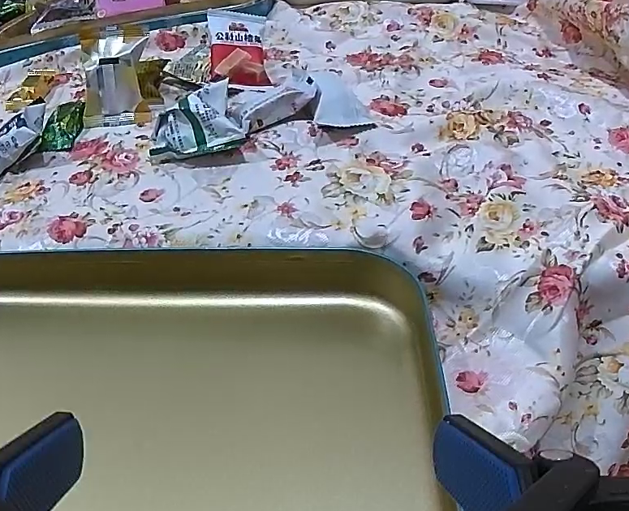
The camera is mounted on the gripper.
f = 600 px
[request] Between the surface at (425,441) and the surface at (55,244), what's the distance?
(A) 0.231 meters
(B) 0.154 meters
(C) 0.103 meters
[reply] A
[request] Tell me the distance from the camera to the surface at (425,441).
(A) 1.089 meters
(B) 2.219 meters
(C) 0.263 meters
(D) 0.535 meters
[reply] C
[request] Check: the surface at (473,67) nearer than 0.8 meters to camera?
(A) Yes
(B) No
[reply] A
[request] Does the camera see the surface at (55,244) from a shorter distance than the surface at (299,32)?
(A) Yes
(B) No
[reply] A
